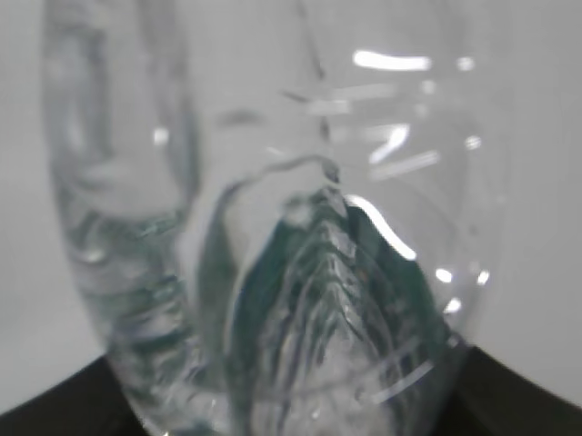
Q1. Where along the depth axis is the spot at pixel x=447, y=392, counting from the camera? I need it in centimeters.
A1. 7.3

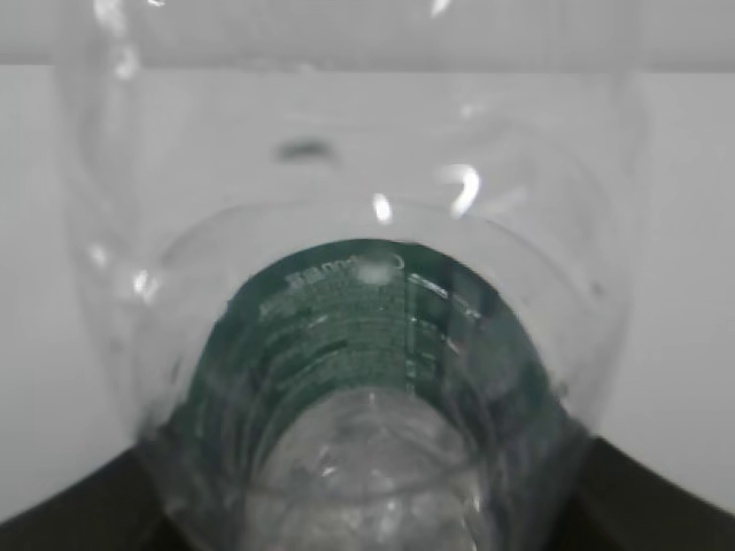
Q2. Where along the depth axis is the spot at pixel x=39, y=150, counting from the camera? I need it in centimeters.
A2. 31.3

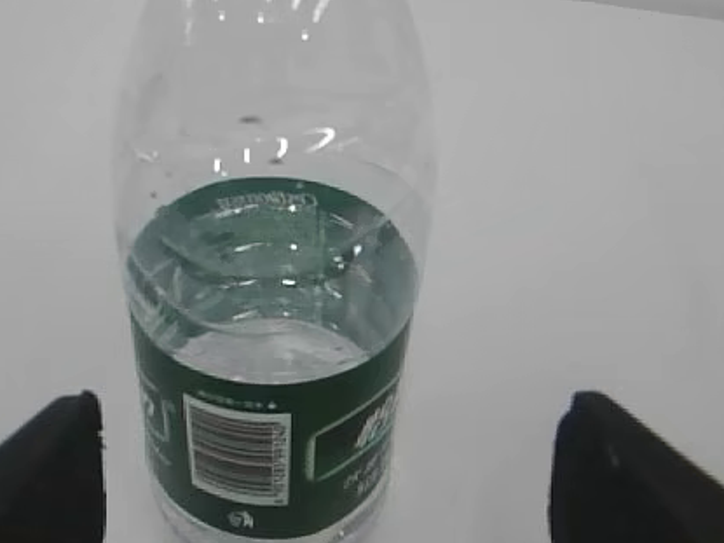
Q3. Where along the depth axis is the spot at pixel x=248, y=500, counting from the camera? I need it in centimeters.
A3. 17.7

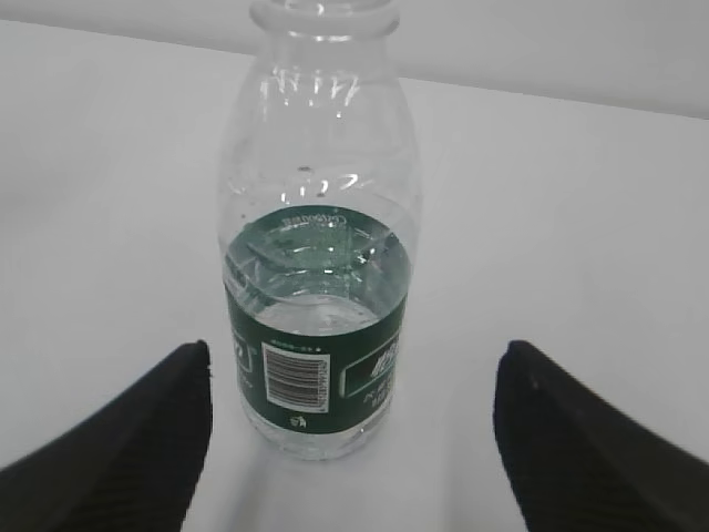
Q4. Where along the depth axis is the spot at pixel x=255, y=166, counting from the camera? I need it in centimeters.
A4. 34.5

